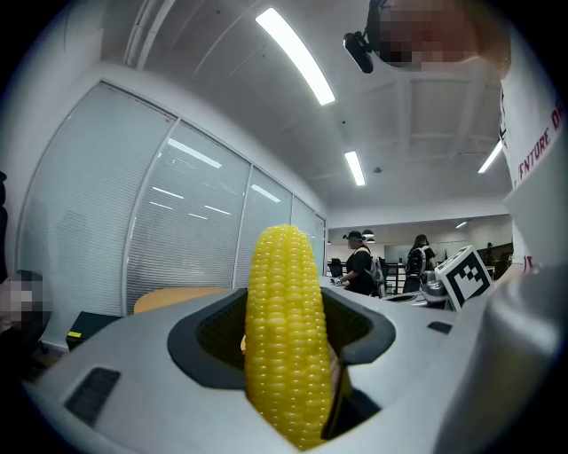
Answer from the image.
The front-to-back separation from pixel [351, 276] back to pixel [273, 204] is 41 cm.
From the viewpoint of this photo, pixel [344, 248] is 453 cm away.
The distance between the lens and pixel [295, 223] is 264 cm.
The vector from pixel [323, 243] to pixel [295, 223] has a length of 172 cm.
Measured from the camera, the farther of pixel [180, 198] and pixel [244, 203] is pixel [244, 203].
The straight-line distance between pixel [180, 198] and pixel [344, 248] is 482 cm.
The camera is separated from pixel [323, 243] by 394 cm.
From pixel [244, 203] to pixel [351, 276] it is 178 cm.
